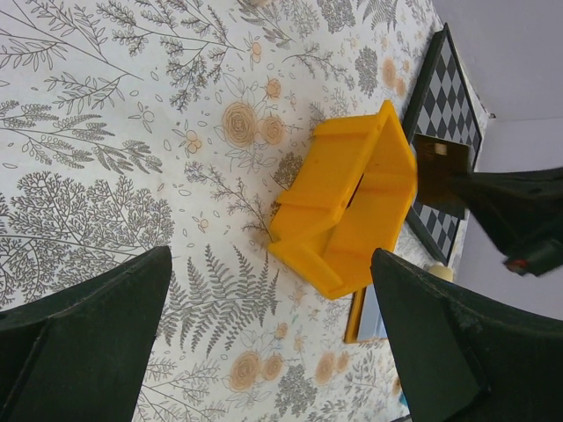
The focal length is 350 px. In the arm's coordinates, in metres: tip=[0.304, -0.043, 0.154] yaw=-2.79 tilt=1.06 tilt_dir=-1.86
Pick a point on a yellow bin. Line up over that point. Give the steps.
Yellow bin: pixel (327, 239)
Going straight down, the gripper lands at: (130, 225)
Gap right in the picture ≈ 0.235 m
Gap up in the picture ≈ -0.038 m
Picture right, in the arm's axes = (cos(yaw), sin(yaw)) = (cos(-2.79), sin(-2.79)) = (-0.939, -0.344)
Picture up, in the arm's axes = (-sin(yaw), cos(yaw)) = (0.344, -0.939)
Move = gap right × picture right + gap up × picture up = 0.235 × (-0.939, -0.344) + (-0.038) × (0.344, -0.939) = (-0.234, -0.045) m
Target = tip + move = (0.304, -0.043) + (-0.234, -0.045) = (0.070, -0.088) m
Length of the move = √((-0.234)² + (-0.045)²) = 0.238 m
Lined up before moving (within 0.02 m)? 0.238 ≥ 0.02, so no
